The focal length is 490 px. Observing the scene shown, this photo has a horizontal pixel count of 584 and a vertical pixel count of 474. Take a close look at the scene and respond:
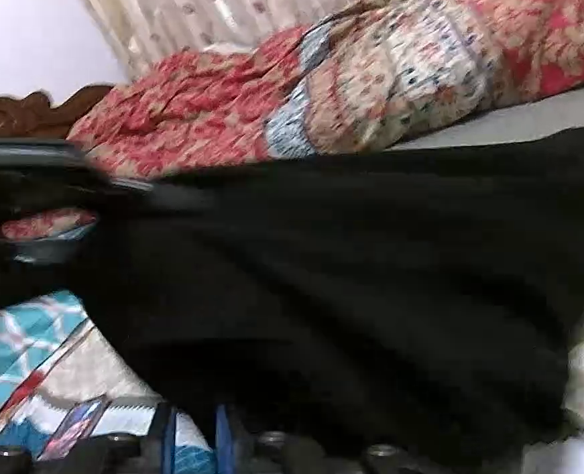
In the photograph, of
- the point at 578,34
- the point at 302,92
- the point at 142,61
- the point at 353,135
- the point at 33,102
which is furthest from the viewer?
the point at 142,61

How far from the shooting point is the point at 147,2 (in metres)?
1.496

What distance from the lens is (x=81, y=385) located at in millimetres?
601

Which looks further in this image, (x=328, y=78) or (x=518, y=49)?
(x=328, y=78)

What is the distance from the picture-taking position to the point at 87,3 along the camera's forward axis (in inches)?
58.91

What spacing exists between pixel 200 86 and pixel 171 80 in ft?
0.324

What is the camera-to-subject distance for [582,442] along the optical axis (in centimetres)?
22.9

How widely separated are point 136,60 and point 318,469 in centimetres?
175.1

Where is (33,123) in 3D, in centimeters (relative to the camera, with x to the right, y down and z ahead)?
(-68.5, -32.8, 121.2)

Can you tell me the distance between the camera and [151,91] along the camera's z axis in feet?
4.177

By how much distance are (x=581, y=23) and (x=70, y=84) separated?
1.350 meters

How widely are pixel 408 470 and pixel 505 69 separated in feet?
2.435

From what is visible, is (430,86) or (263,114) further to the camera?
(263,114)

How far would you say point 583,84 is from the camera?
644 millimetres

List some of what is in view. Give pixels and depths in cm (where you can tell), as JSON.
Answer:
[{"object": "red patchwork quilt", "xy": [403, 60], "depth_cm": 77.1}, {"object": "phone", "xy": [77, 437]}, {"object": "black pants", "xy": [371, 282]}]

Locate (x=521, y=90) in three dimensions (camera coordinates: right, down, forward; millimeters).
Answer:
(361, -230, 696)

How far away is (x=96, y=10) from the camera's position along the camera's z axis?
151.2 cm

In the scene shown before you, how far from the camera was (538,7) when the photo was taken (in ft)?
2.095
